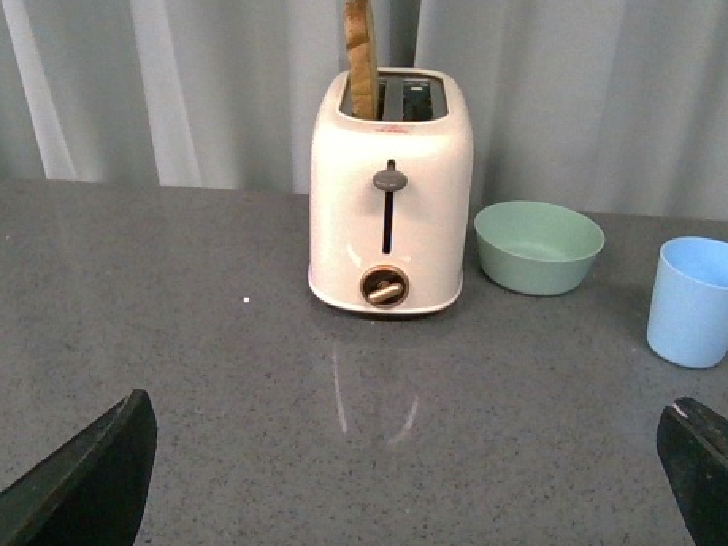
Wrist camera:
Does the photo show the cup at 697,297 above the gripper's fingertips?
yes
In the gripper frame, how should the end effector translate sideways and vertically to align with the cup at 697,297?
right 10 inches, then down 7 inches
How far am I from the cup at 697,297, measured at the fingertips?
17 inches
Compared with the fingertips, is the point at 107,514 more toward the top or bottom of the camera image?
bottom
